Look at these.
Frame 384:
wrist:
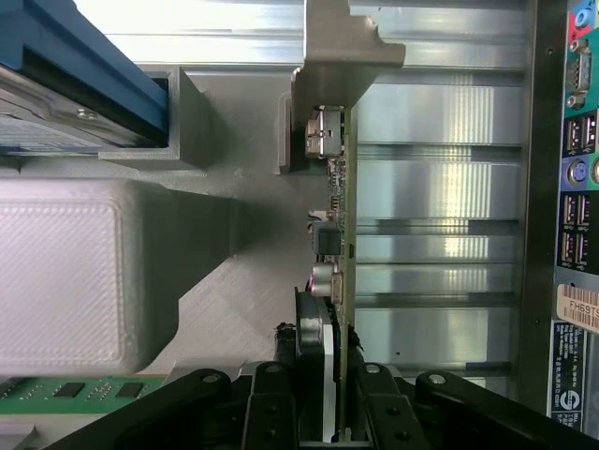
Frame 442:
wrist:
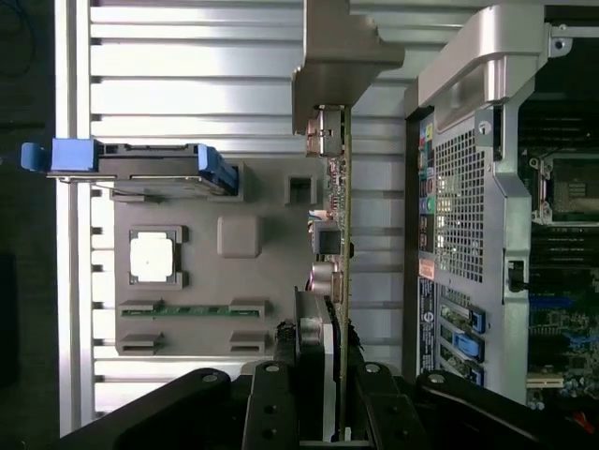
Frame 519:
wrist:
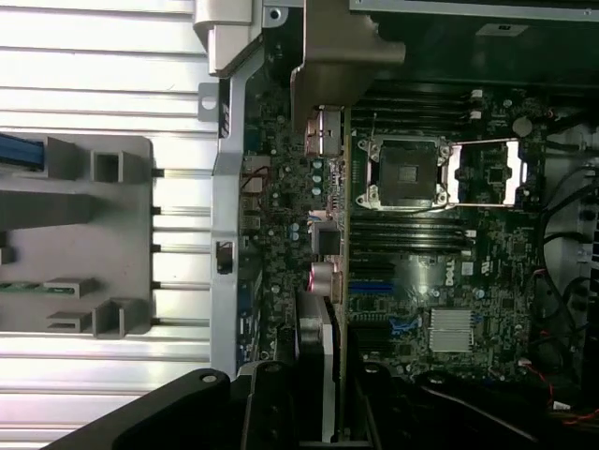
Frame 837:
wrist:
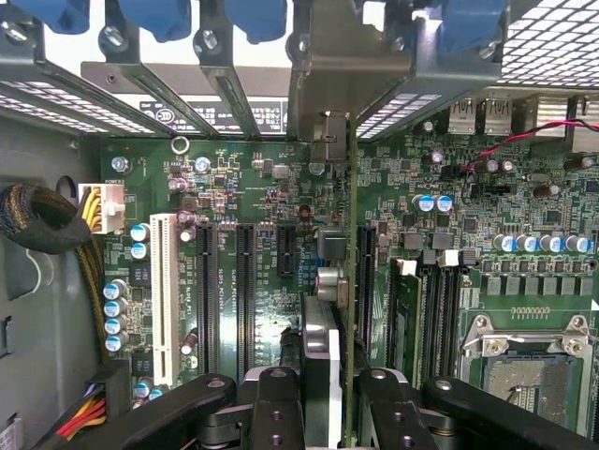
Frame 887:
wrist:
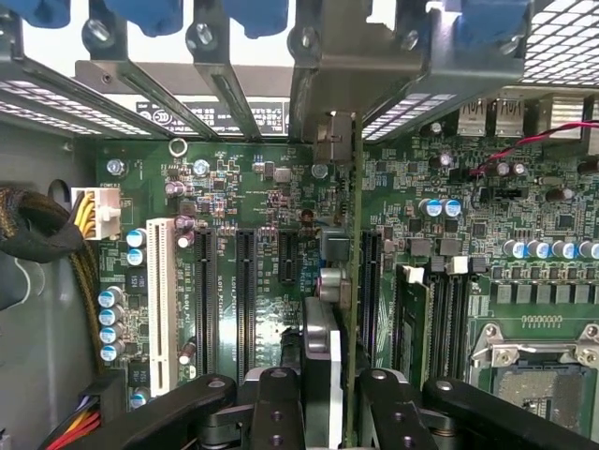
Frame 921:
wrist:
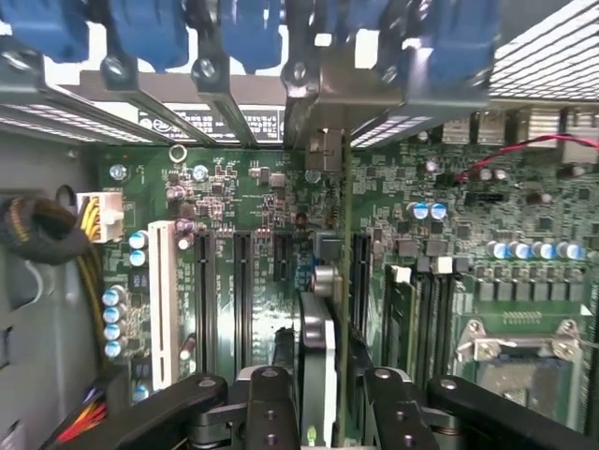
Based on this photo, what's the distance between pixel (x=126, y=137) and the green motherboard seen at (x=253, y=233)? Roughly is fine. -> They're about 7 centimetres apart.
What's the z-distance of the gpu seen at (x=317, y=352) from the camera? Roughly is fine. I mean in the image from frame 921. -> I'd estimate 12 centimetres.
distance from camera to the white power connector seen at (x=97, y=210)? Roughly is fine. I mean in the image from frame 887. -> About 16 centimetres.
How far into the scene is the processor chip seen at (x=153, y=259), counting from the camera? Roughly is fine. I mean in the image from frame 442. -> Its depth is about 37 centimetres.
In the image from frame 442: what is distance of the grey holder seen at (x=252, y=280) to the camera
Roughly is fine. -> About 39 centimetres from the camera.
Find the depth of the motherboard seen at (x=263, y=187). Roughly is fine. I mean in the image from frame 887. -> 18 centimetres or so.
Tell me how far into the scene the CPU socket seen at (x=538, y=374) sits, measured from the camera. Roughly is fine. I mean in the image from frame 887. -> The CPU socket seen at (x=538, y=374) sits about 19 centimetres away.
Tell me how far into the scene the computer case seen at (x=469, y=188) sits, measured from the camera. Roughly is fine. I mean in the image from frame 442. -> I'd say 27 centimetres.
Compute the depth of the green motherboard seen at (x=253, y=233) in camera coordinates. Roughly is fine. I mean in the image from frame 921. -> Maybe 19 centimetres.
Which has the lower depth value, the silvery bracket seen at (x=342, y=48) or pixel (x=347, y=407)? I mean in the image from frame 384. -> Closer: the silvery bracket seen at (x=342, y=48)
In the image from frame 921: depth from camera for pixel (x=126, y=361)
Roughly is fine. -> Around 20 centimetres.
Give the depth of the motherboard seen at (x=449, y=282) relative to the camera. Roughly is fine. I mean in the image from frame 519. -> 38 centimetres or so.
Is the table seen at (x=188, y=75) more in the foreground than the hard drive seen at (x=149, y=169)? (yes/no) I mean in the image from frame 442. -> no
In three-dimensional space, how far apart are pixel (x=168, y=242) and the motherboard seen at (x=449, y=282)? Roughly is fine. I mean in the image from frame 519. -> Somewhere around 30 centimetres.
